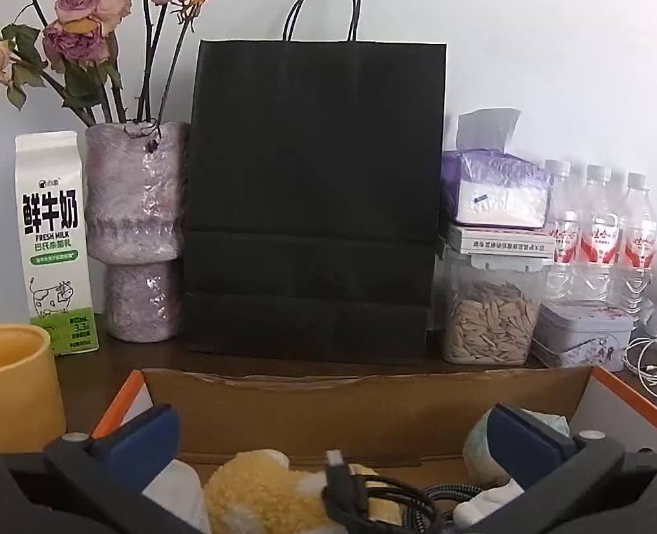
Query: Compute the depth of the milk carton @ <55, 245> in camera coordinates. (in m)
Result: 0.429m
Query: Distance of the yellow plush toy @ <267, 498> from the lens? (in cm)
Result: 20.8cm
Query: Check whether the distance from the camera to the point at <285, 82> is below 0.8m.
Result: yes
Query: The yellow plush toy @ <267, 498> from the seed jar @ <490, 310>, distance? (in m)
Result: 0.334m
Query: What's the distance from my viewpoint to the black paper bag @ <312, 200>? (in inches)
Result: 18.4in
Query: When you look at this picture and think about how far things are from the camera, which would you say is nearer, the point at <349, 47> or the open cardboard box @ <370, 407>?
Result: the open cardboard box @ <370, 407>
